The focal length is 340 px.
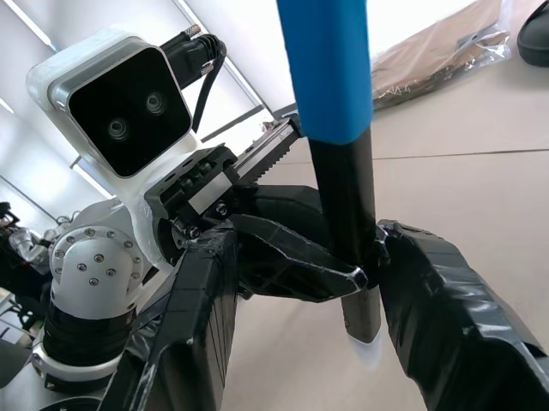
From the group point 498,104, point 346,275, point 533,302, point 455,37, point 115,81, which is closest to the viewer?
point 346,275

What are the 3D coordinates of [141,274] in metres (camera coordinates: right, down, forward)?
(-0.088, 0.047, 0.229)

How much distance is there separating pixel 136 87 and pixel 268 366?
241 mm

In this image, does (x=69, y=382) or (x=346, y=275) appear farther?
(x=69, y=382)

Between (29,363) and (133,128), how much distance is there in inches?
8.96

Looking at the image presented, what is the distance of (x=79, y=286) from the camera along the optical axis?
0.213 meters

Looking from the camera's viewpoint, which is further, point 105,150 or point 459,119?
point 459,119

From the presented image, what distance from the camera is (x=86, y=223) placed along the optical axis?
0.212m

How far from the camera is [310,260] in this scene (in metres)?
0.086

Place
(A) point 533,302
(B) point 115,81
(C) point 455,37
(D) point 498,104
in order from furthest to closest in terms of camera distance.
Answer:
1. (C) point 455,37
2. (D) point 498,104
3. (A) point 533,302
4. (B) point 115,81

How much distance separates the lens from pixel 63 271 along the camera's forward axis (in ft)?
0.686

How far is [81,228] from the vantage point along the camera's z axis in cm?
20.8

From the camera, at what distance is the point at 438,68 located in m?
0.447

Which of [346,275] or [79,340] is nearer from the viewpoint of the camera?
[346,275]

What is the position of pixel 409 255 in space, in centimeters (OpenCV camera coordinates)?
(3.1, 1.1, 7.5)

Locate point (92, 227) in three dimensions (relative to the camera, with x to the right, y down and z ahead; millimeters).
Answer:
(-110, 14, 207)

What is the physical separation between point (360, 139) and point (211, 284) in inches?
1.60

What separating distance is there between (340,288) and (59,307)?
212mm

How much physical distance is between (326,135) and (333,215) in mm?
20

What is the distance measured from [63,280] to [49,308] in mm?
35

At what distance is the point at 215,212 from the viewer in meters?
0.139

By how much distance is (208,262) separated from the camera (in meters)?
0.072

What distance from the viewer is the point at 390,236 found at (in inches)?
3.24
